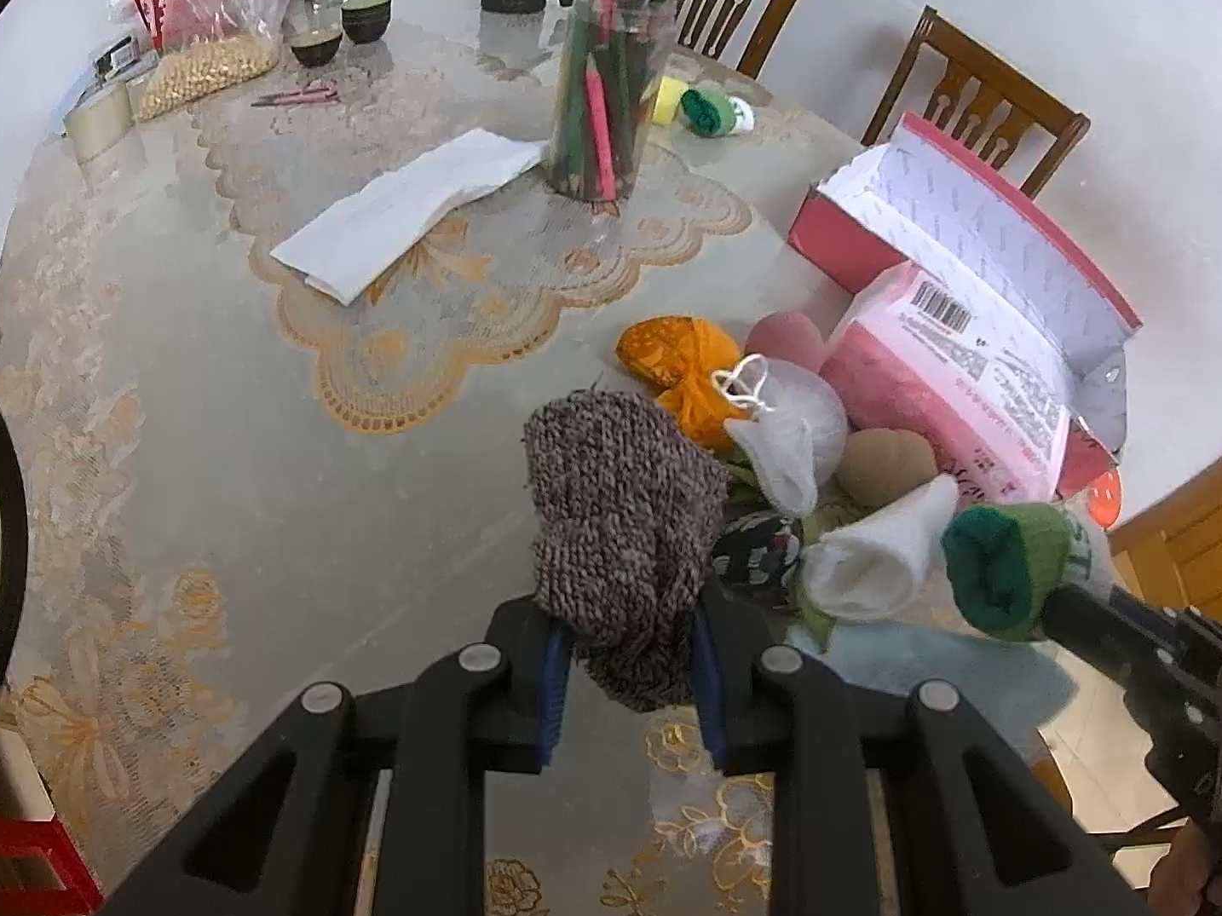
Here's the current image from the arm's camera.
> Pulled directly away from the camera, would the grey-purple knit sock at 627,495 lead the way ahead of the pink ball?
No.
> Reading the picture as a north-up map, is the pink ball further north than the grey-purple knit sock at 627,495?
Yes.
